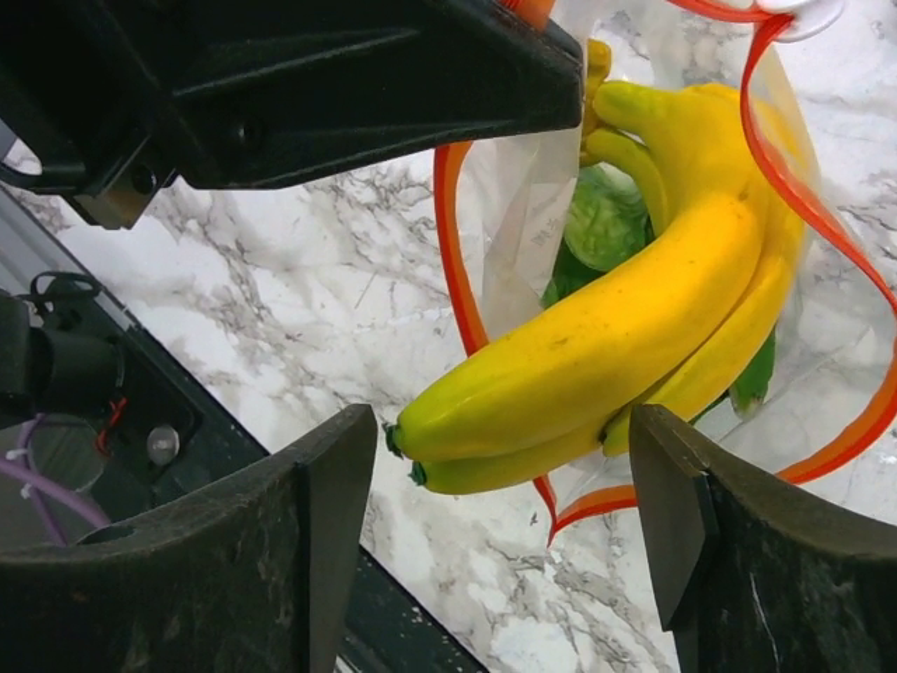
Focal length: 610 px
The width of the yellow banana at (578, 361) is 1 inch.
